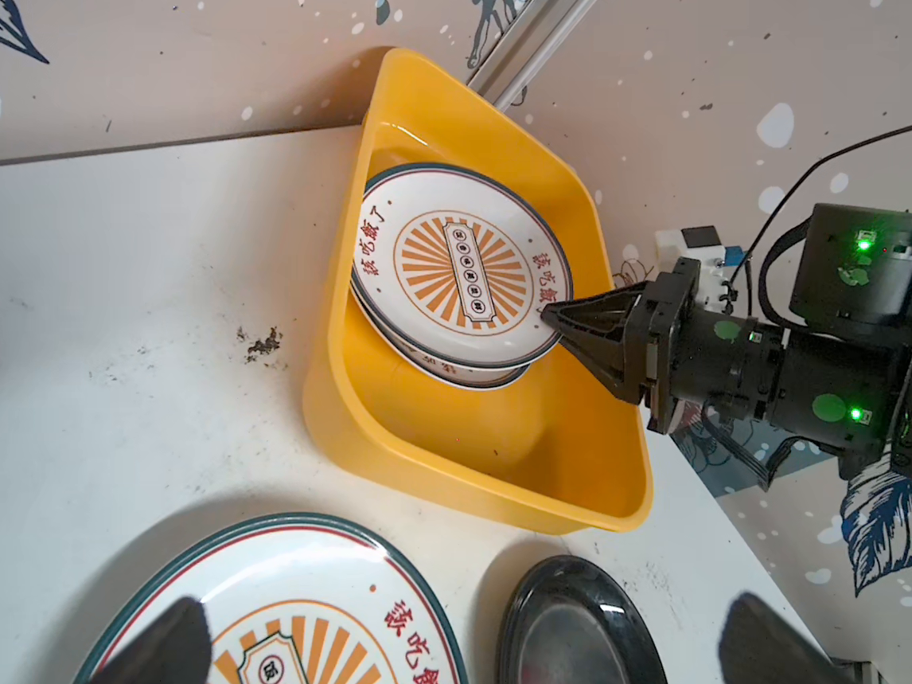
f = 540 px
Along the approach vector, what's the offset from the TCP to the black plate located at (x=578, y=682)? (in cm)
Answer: 14.0 cm
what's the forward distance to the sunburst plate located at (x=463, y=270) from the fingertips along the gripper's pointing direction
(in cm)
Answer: 33.4 cm
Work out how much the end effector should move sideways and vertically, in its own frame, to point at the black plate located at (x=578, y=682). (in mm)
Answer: right: 74 mm / down: 253 mm
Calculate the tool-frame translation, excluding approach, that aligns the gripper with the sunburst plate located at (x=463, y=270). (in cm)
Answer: right: 0.5 cm / down: 7.5 cm
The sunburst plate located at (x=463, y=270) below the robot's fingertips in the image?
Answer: no
